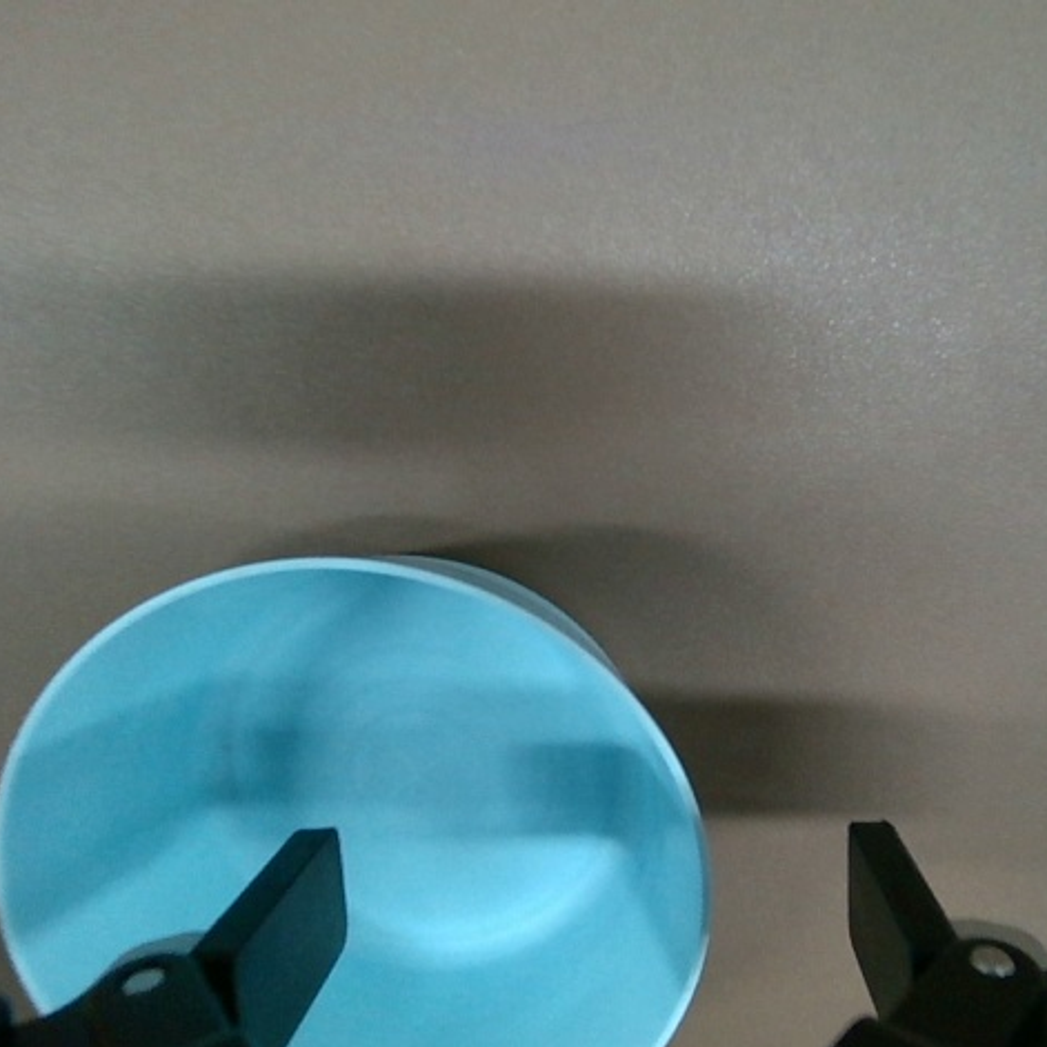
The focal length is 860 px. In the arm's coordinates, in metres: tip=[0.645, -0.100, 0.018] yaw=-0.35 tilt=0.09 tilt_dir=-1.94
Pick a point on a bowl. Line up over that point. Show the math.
Bowl: pixel (350, 810)
Going straight down, the gripper lands at: (604, 789)
Offset right in the picture: about -0.056 m
Offset up in the picture: about -0.005 m
Picture right, in the arm's axes = (cos(yaw), sin(yaw)) = (cos(-0.35), sin(-0.35)) = (0.939, -0.343)
Picture up, in the arm's axes = (-sin(yaw), cos(yaw)) = (0.343, 0.939)
Move = offset right * picture right + offset up * picture up = -0.056 * (0.939, -0.343) + (-0.005) * (0.343, 0.939) = (-0.054, 0.015) m
Goal = tip + move = (0.645, -0.100) + (-0.054, 0.015) = (0.591, -0.085) m
Distance to move = sqrt((-0.054)^2 + 0.015^2) = 0.056 m
Lined up before the move (within 0.02 m)? 0.056 >= 0.02, so no
